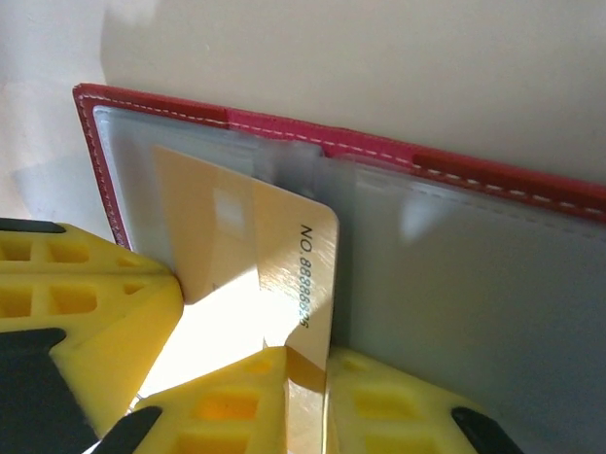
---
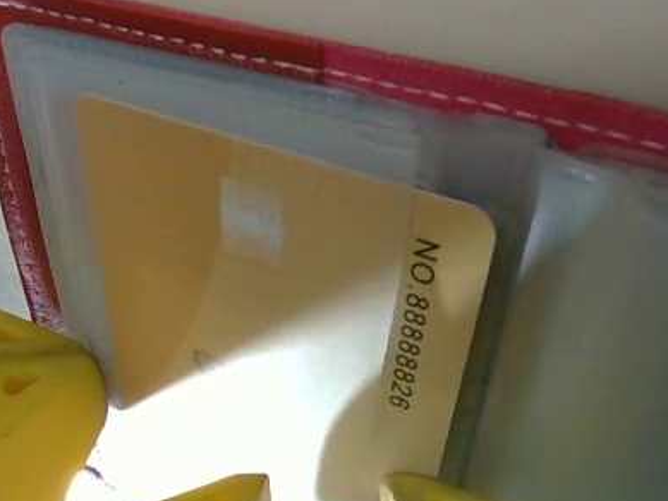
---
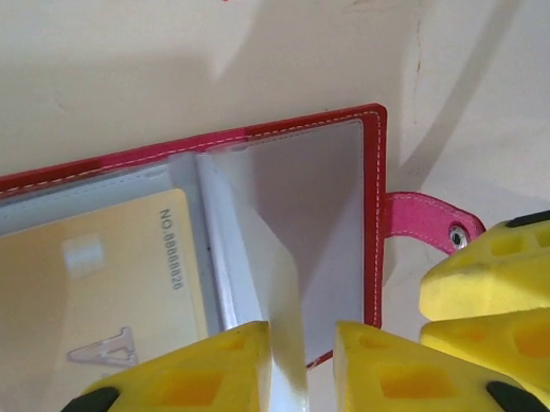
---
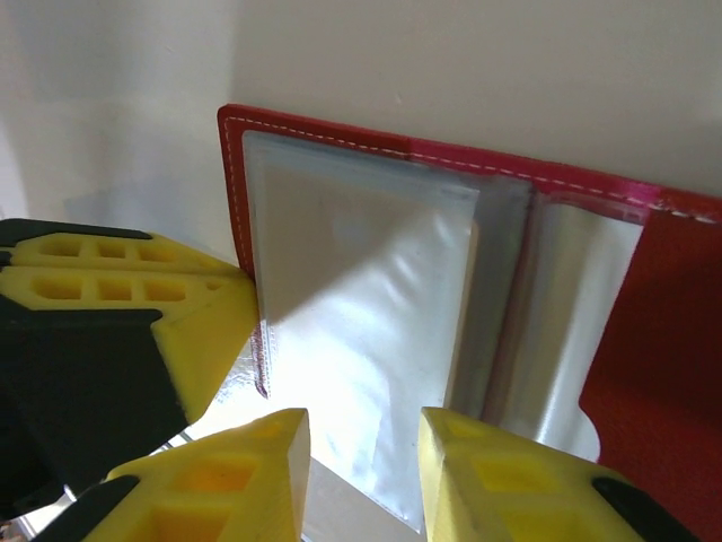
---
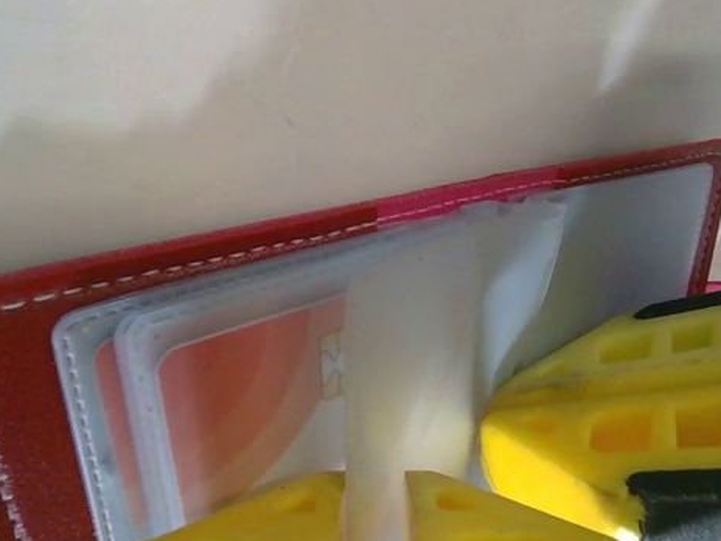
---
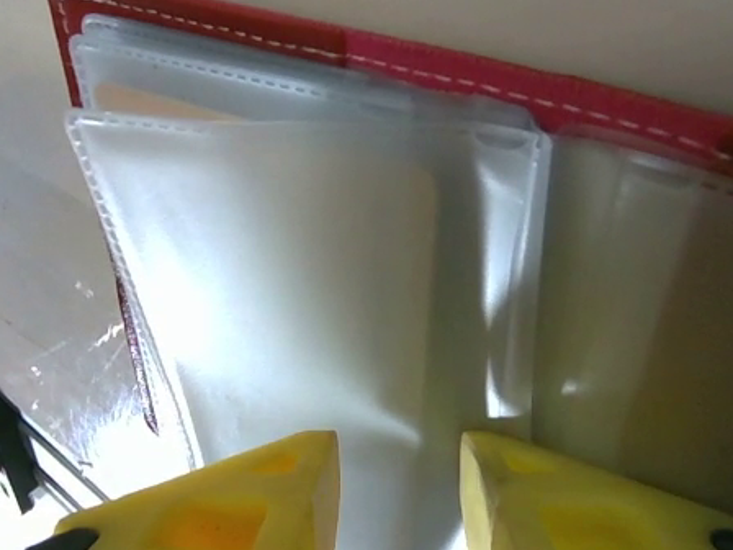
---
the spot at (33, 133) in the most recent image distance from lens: 14.0 centimetres
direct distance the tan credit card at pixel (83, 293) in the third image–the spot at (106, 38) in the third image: 6.2 centimetres
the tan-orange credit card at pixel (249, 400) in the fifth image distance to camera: 8.3 centimetres
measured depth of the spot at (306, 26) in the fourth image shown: 9.5 centimetres
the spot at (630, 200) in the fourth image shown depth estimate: 6.7 centimetres
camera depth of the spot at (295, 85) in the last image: 7.7 centimetres
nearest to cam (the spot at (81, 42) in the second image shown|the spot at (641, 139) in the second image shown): the spot at (641, 139) in the second image shown
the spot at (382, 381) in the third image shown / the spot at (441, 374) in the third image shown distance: 1.0 centimetres
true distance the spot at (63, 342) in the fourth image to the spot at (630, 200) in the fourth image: 11.0 centimetres
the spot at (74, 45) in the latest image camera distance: 9.9 centimetres
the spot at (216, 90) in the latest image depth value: 8.6 centimetres
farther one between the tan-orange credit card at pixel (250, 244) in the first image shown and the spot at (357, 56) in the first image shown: the tan-orange credit card at pixel (250, 244) in the first image shown
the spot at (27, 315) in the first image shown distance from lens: 8.9 centimetres
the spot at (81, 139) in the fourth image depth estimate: 18.8 centimetres
